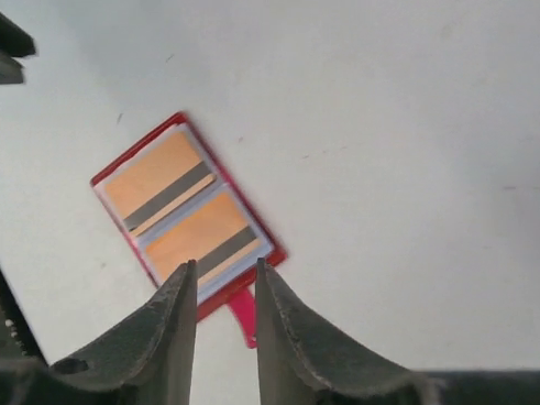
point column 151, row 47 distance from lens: 44.0 centimeters
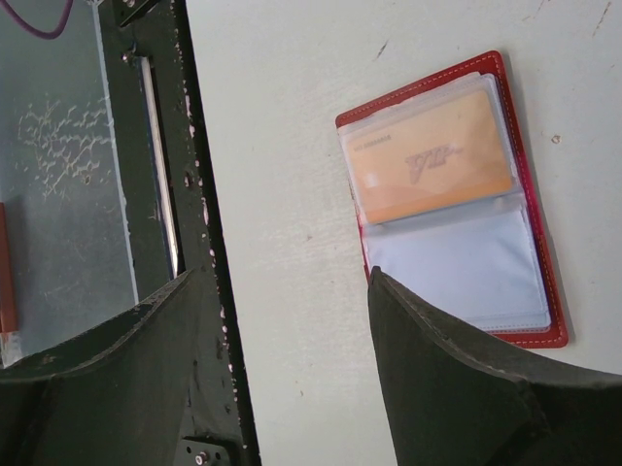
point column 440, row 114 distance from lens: 23.4 centimeters
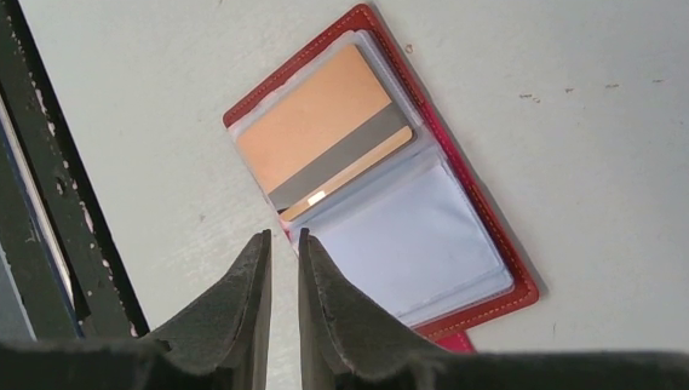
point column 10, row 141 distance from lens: 39.7 centimeters
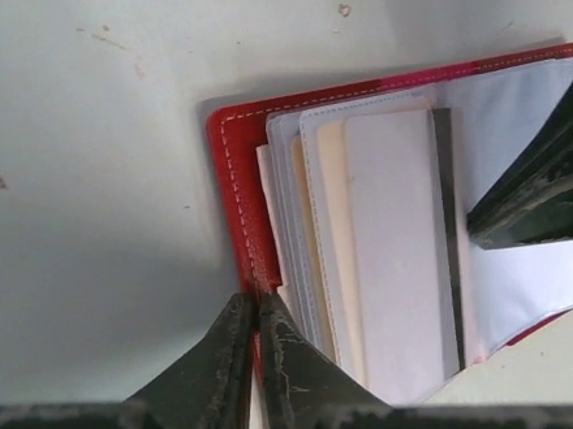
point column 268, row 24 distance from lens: 15.2 centimeters
